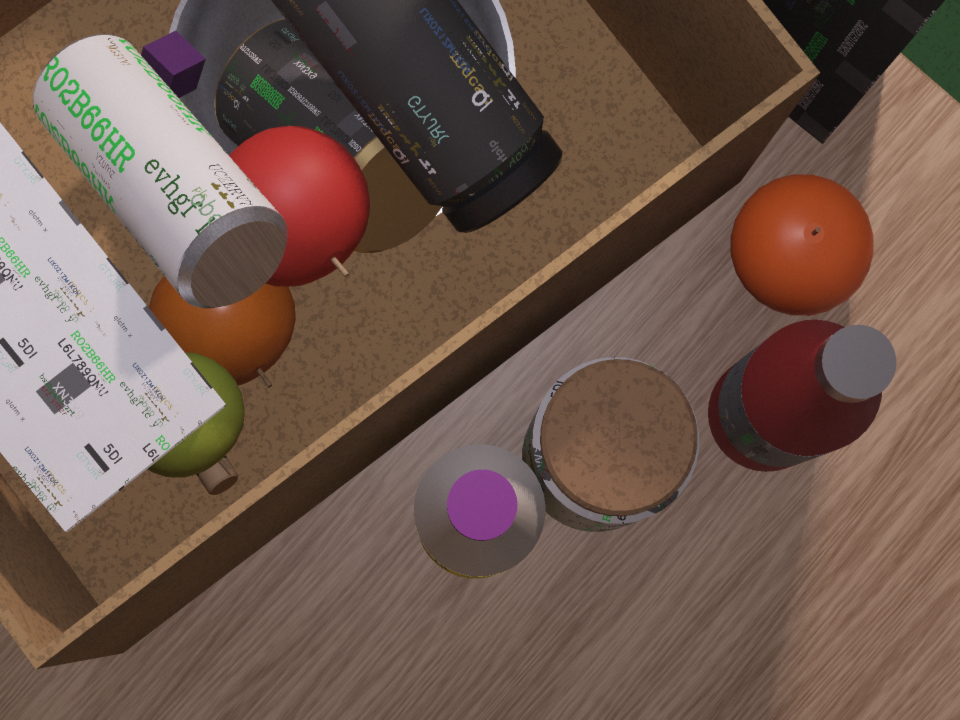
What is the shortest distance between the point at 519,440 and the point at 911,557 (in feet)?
0.688

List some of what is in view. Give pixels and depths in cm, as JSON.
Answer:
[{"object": "can", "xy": [160, 171], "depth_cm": 82.1}]

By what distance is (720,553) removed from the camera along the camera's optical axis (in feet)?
3.352

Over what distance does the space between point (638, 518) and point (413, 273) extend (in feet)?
0.679

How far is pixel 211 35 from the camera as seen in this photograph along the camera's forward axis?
3.346 feet

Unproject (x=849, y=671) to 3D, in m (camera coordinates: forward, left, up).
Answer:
(1.016, -0.188, -0.159)

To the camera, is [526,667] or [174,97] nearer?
[174,97]

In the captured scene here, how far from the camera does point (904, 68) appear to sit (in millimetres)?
1054

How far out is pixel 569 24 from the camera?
1.050m

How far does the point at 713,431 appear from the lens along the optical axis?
3.349ft

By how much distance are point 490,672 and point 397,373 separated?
0.160 meters

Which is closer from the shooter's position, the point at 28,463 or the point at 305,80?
the point at 28,463

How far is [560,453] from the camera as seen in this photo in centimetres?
88.1

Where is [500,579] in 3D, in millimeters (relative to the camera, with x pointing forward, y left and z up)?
(1018, -10, -112)

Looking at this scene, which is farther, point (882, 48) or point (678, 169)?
point (882, 48)

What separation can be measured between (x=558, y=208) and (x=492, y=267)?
4.6 cm

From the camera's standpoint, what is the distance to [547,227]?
3.401ft

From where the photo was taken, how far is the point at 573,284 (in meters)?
0.910
